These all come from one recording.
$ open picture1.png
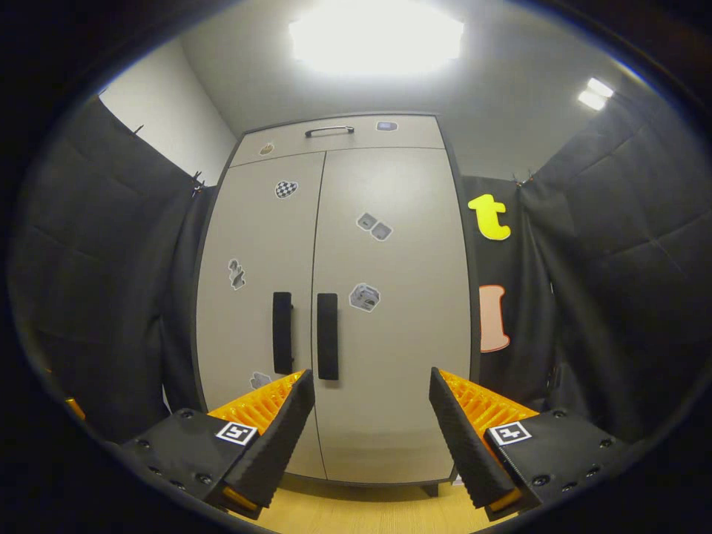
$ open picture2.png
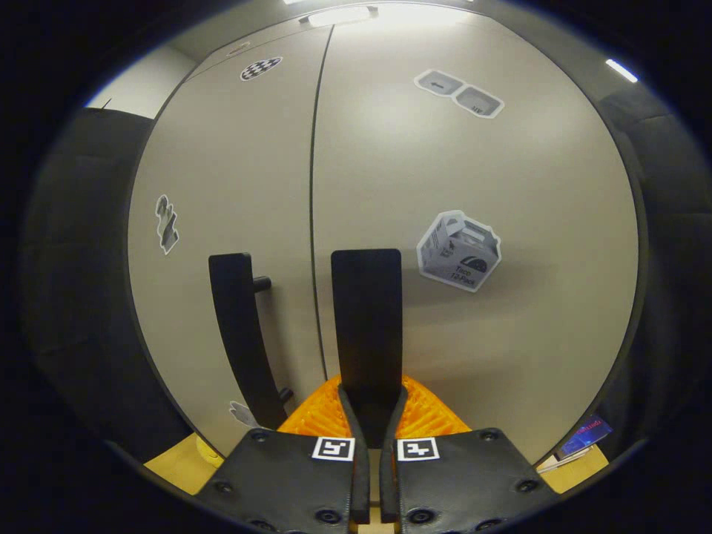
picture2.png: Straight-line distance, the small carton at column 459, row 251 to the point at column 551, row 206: 7 centimeters.
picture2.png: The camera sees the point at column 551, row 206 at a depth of 11 centimeters.
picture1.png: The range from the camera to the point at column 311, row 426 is 31 centimeters.
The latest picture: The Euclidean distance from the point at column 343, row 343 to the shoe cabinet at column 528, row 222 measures 13 centimeters.
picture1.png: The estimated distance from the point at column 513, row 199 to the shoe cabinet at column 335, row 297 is 108 centimeters.
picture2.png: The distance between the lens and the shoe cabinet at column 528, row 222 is 11 centimeters.
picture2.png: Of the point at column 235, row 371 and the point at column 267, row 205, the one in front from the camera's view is the point at column 235, row 371.
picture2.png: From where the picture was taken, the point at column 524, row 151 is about 11 centimeters away.
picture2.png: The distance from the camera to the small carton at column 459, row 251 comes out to 12 centimeters.
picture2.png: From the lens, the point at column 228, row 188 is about 15 centimeters away.
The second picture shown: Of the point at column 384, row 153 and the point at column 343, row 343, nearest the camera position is the point at column 343, row 343.
